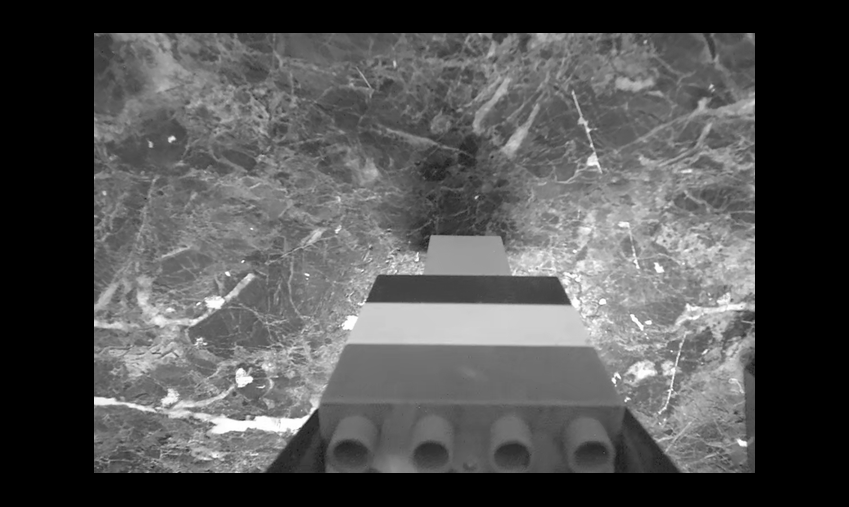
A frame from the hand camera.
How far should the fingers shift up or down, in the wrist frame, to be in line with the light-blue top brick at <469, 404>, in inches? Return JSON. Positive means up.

{"up_in": 0.8}

